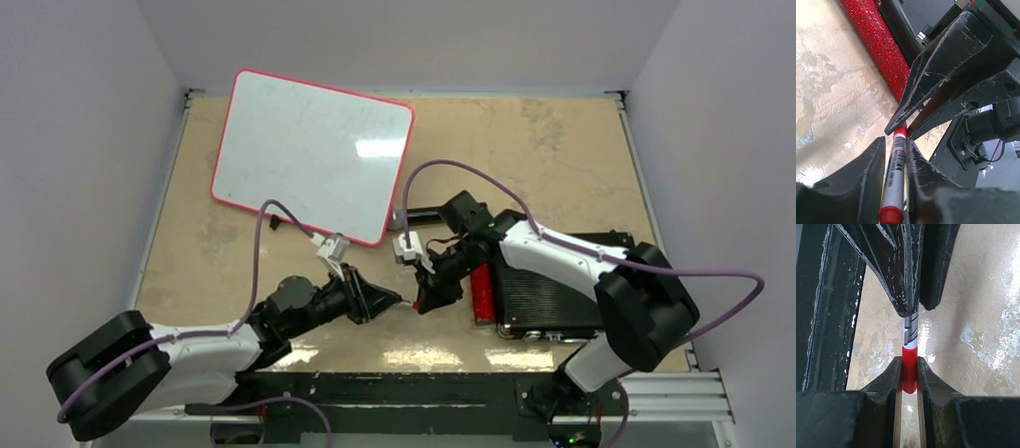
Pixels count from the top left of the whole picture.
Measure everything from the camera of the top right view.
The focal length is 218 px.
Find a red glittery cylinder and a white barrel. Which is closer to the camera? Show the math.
Red glittery cylinder: at (872, 30), depth ≈ 29.3 cm
White barrel: at (895, 180), depth ≈ 10.6 cm
Depths: 10.6 < 29.3
Closer: white barrel
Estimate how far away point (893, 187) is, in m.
0.102
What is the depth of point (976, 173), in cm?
45.9
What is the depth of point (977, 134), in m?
0.447
